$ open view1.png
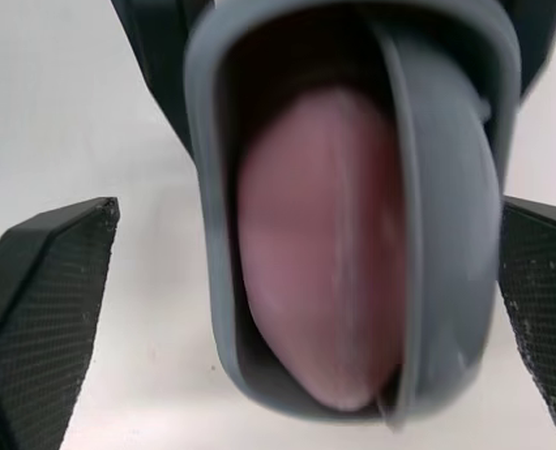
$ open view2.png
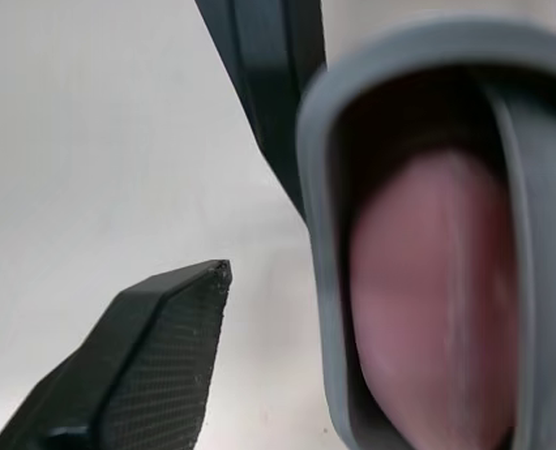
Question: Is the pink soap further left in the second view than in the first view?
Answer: no

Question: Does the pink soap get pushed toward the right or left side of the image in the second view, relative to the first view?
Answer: right

